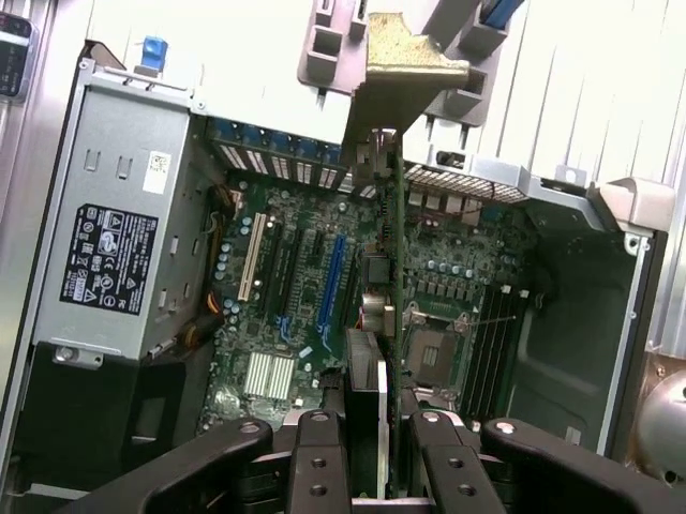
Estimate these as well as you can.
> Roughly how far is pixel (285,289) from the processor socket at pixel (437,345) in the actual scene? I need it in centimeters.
about 16.6 centimeters
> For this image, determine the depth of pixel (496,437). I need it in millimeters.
about 101 millimeters
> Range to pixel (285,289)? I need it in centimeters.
about 41.6 centimeters
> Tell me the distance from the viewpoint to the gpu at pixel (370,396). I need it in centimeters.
about 12.0 centimeters
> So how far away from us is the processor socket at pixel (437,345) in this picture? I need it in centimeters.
about 43.4 centimeters
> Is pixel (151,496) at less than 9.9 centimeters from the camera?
yes
